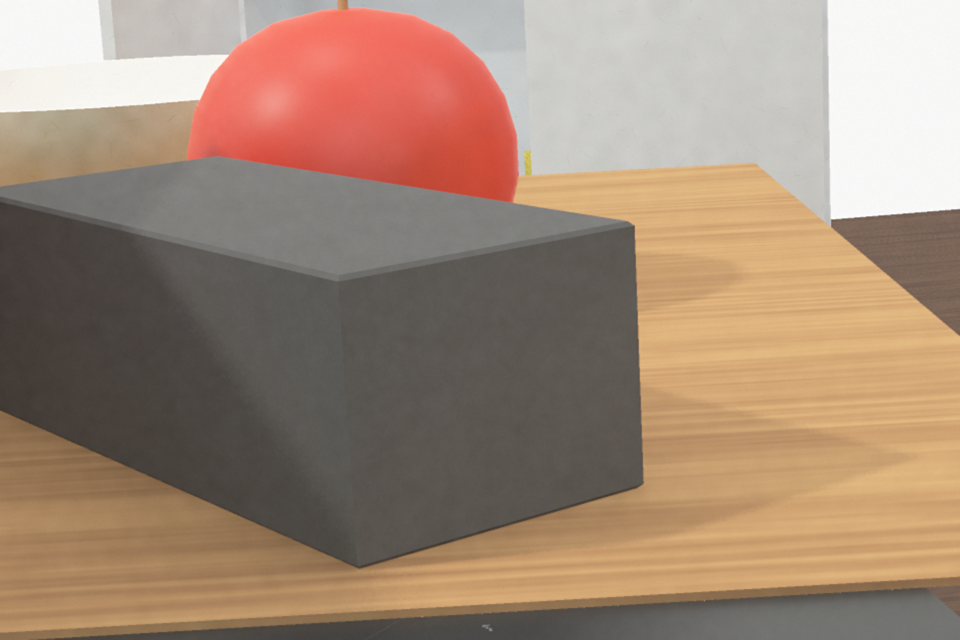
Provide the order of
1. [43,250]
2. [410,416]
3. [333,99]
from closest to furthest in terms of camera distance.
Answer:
[410,416]
[43,250]
[333,99]

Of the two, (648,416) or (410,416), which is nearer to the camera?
(410,416)

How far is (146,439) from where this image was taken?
0.359m

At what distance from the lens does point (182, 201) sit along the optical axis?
0.377 meters

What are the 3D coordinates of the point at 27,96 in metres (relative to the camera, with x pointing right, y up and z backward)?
(-0.165, 0.082, -0.723)

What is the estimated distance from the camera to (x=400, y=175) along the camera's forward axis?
0.448 meters

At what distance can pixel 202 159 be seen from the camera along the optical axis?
43.6 centimetres

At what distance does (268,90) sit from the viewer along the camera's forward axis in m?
0.452

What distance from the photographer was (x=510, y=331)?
12.51 inches

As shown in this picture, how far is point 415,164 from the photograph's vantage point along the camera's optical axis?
0.449m

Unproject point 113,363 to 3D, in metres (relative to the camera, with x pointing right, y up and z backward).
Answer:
(-0.068, -0.008, -0.365)

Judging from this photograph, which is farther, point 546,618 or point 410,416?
point 410,416

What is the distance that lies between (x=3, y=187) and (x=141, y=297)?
7.3 cm

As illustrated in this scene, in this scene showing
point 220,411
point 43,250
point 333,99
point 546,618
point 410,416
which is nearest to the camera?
point 546,618

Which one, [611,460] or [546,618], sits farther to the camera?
[611,460]

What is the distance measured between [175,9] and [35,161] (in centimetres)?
156.6

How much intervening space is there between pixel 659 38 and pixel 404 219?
74.90 inches

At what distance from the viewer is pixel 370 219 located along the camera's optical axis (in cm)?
34.6

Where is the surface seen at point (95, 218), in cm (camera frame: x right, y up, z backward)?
(-7.0, 1.9, -36.3)

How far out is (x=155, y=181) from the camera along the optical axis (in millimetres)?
406

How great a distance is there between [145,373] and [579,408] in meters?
0.081

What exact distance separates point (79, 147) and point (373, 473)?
0.302m

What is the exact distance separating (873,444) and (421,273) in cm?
10.1
